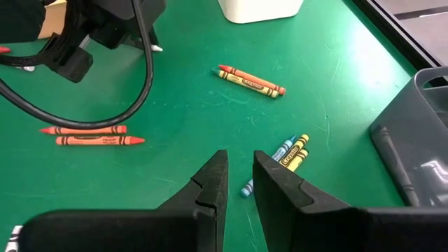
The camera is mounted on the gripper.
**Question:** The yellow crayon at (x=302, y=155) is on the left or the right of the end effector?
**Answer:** Hmm, right.

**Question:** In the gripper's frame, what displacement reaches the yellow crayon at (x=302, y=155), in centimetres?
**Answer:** It's 7 centimetres to the right, 6 centimetres down and 12 centimetres forward in the gripper's frame.

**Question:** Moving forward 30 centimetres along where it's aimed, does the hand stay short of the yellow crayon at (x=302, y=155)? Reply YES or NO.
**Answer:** NO

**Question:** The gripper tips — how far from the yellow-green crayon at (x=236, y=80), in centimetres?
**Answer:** 19 centimetres.

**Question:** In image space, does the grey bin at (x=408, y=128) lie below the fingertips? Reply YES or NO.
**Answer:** NO.

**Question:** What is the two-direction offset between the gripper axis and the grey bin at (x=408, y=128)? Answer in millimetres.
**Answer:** To center the grey bin at (x=408, y=128) on the tool axis, the gripper moves 163 millimetres to the right and 22 millimetres down.

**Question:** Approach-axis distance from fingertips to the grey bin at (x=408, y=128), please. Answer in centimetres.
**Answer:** 10 centimetres ahead.

